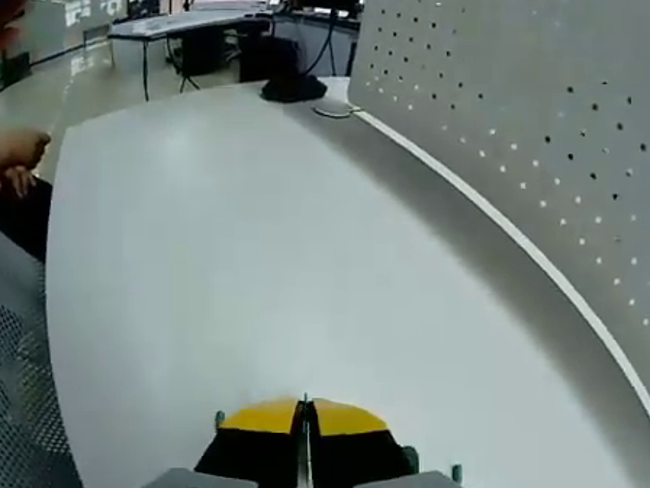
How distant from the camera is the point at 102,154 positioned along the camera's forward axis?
258 mm

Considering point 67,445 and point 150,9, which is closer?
point 67,445

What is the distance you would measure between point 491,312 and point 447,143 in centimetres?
18.6

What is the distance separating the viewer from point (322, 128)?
0.348 m

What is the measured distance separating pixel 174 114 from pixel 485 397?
0.430 meters

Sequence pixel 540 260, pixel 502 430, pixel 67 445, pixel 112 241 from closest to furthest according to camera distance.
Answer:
pixel 67 445 < pixel 502 430 < pixel 112 241 < pixel 540 260

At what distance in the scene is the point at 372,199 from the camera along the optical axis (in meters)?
0.260

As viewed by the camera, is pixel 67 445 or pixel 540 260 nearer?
pixel 67 445

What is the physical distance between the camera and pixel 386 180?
0.940ft

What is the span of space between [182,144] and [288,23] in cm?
249.8

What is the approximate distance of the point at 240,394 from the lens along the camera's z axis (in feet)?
0.434

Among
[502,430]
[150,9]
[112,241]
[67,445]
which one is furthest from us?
[150,9]

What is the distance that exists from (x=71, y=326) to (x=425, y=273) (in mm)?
236

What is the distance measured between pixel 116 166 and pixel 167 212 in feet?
0.345

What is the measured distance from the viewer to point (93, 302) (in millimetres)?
147

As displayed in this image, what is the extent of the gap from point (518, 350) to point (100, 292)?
279 millimetres

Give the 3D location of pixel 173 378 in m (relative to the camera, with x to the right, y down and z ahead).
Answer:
(-0.075, 0.067, 0.130)

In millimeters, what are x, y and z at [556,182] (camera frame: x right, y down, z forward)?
(202, -55, 207)

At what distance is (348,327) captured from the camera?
170 millimetres

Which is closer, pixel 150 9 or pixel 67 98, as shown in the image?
pixel 67 98

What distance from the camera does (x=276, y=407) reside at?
9.4 cm

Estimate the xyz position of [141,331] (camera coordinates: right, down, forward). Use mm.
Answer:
(-101, 48, 143)

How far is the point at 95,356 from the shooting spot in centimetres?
12.5
